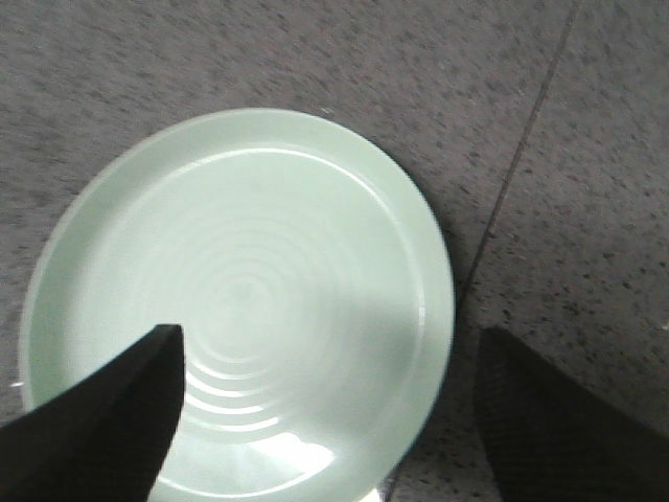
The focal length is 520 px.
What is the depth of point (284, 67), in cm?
27.2
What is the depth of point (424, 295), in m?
0.222
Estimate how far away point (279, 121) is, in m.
0.245
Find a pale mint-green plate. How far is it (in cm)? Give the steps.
Location: (263, 230)
Endpoints: (26, 305), (453, 305)
Size in the image = 453 - 26 = 427 px
Real size ≈ 19.1 cm
Distance = focal length · real size / size in the image = 520 · 19.1 / 427 = 23.3 cm
